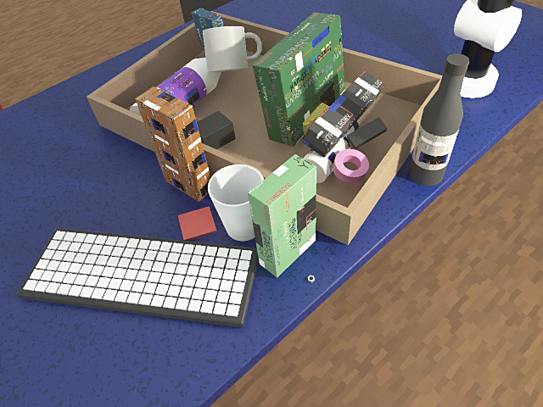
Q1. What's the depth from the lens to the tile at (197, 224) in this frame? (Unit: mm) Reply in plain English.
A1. Its depth is about 750 mm.

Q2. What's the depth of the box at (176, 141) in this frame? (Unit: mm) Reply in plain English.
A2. Its depth is about 688 mm.

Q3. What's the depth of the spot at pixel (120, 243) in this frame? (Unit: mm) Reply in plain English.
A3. Its depth is about 720 mm.

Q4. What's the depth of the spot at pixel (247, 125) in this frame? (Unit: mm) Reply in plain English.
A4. Its depth is about 911 mm.

